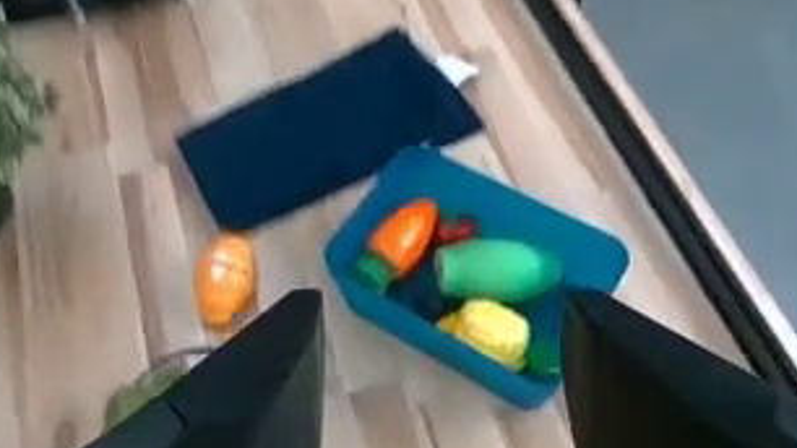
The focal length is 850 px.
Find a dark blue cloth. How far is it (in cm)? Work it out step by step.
Pixel: (319, 134)
Endpoints: (204, 194), (443, 77)
Size in the image = √((443 - 204)² + (194 - 77)²) = 266 px
Real size ≈ 22.9 cm
Depth = focal length · real size / size in the image = 850 · 22.9 / 266 = 73.2 cm
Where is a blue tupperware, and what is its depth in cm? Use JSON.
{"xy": [423, 175], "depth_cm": 65.3}
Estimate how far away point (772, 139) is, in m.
1.77
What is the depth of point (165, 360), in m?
0.61
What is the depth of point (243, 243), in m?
0.65
